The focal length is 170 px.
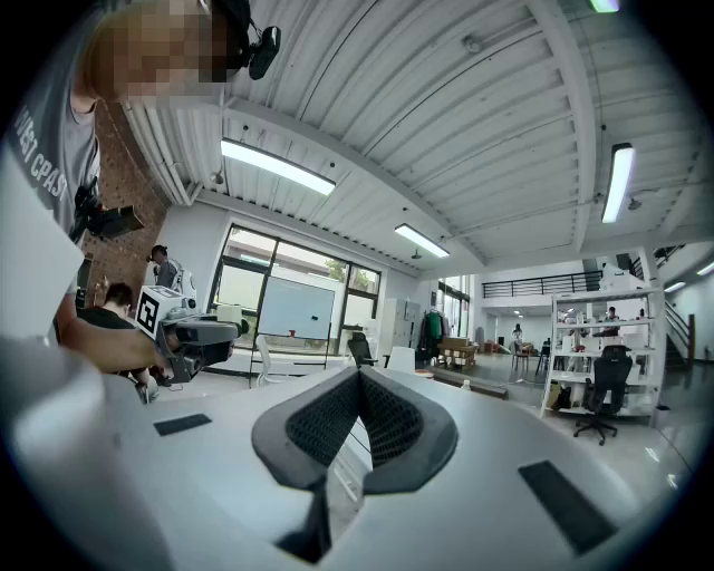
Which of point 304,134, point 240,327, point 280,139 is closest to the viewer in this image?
point 240,327

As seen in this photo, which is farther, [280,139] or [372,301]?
[372,301]

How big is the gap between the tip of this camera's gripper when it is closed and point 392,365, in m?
0.796

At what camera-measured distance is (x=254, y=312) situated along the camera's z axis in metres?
2.824

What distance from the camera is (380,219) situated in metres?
2.661

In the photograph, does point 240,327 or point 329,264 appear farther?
point 329,264

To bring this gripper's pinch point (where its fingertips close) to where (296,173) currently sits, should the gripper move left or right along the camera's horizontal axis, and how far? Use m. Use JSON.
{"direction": "left", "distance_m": 0.607}

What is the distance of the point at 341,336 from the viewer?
3749 mm

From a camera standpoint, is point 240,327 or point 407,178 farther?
point 407,178

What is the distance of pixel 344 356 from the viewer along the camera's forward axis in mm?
3536

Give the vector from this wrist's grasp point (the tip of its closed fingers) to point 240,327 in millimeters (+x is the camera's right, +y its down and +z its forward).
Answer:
(-184, 16, 131)

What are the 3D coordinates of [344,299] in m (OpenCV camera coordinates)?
(-0.321, 0.334, 3.849)

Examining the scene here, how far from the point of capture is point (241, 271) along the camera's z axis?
276.2cm

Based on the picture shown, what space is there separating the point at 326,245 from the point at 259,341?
2449 mm

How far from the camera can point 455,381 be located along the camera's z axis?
3.045 metres

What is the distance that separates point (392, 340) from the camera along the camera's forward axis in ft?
11.595

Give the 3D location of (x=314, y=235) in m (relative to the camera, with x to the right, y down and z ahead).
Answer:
(-0.857, -0.954, 3.161)

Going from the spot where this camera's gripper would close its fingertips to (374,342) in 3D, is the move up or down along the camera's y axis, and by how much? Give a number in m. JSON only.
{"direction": "down", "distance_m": 1.178}

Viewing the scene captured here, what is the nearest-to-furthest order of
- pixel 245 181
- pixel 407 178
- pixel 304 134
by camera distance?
pixel 304 134 → pixel 407 178 → pixel 245 181

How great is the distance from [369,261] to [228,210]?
3.180 m

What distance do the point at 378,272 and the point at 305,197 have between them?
105.56 inches

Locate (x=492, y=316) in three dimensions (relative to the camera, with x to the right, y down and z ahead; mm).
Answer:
(5750, 1340, 6084)

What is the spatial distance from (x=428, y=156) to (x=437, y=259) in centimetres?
281.7

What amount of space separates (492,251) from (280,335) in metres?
4.260

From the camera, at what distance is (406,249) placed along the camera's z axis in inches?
141.82

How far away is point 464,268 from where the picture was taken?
366.4 cm

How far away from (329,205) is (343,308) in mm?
2219
